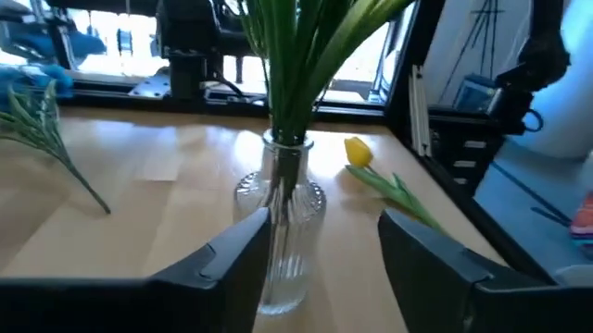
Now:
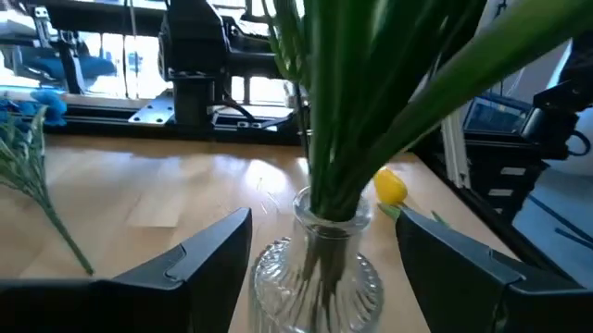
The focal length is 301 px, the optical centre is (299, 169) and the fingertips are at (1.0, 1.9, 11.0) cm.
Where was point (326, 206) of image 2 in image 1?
[282, 134]
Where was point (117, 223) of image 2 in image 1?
[125, 177]
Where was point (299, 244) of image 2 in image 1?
[268, 165]
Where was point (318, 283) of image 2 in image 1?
[281, 193]
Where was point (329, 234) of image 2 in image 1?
[286, 154]
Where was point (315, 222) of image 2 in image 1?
[273, 147]
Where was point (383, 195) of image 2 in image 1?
[352, 158]
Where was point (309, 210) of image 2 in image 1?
[273, 141]
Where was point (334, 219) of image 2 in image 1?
[289, 144]
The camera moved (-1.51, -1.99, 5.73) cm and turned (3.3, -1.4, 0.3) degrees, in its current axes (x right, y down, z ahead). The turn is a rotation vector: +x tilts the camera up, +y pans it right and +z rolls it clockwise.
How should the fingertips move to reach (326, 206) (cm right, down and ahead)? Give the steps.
Same point in image 1: (282, 134)
Lens distortion: small
Without the rotation = (282, 134) rotated by (-3.3, 1.4, -0.3) degrees = (289, 152)
Disparity in y = 152 − 206 = -54 px
Pixels from centre = 152 − 169 = -17 px
Depth = (focal length × move down − pixels from centre × move ahead) ÷ disparity = (301 × (-1.99) − (-17) × 5.73) ÷ (-54) = (-598.99 − (-97.41)) ÷ (-54) = -501.58 ÷ (-54) = 9.3 cm
Right of the camera = (x − centre x) × depth ÷ focal length = (326 − 299) × 9.3 ÷ 301 = 0.8 cm
Down from the camera = (y − centre y) × depth ÷ focal length = (206 − 169) × 9.3 ÷ 301 = 1.1 cm
Offset = (right, down, depth) − fingertips = (0.8, 1.1, 9.3) − (1.0, 1.9, 11.0) = (-0.2, -0.8, -1.7) cm
Would the fingertips close on that exact spot? maybe
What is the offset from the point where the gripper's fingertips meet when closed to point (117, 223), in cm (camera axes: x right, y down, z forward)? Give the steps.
Same point in image 1: (125, 177)
Lens distortion: small
Without the rotation = (125, 177) rotated by (-3.3, 1.4, -0.3) degrees = (134, 195)
Disparity in y = 195 − 223 = -28 px
Pixels from centre = 195 − 169 = 26 px
Depth = (focal length × move down − pixels from centre × move ahead) ÷ disparity = (301 × (-1.99) − 26 × 5.73) ÷ (-28) = (-598.99 − 148.98) ÷ (-28) = -747.97 ÷ (-28) = 26.7 cm
Right of the camera ≈ -16.3 cm
Down from the camera ≈ 4.8 cm
Offset = (right, down, depth) − fingertips = (-16.3, 4.8, 26.7) − (1.0, 1.9, 11.0) = (-17.3, 2.9, 15.7) cm
Would the fingertips close on that exact spot? no
